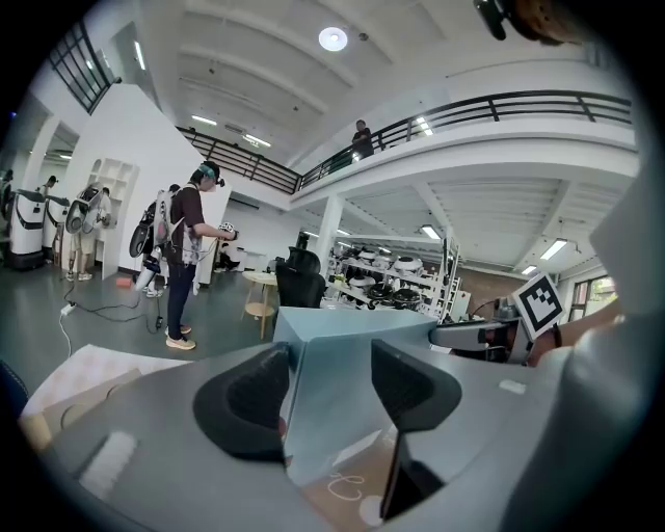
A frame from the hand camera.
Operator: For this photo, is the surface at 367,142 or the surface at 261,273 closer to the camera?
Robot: the surface at 261,273
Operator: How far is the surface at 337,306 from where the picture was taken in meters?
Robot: 2.83 m
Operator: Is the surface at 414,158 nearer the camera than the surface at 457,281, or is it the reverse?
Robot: the surface at 414,158
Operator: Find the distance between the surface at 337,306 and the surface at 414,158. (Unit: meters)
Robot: 2.60 m
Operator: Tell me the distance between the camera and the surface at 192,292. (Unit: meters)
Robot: 2.17 m
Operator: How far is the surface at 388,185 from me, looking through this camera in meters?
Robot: 2.07 m
